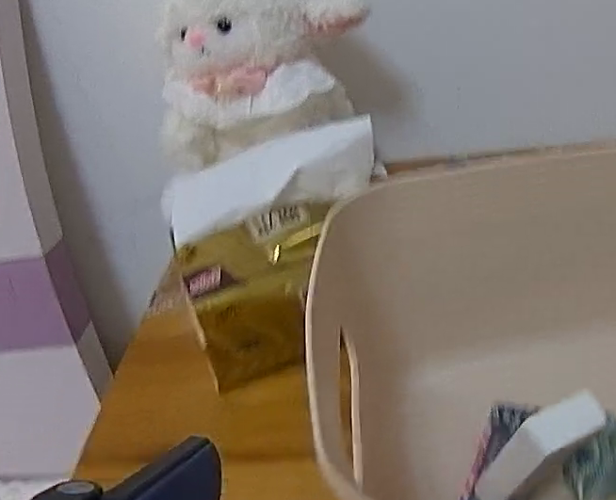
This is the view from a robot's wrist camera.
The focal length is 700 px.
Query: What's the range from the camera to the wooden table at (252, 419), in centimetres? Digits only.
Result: 38.0
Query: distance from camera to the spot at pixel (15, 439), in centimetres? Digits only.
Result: 69.1
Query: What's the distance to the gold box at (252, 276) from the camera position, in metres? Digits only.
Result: 0.387
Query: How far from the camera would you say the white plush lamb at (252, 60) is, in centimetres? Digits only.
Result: 47.6
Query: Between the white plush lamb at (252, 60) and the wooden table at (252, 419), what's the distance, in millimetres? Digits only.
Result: 242
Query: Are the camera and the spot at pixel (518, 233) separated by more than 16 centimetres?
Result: yes
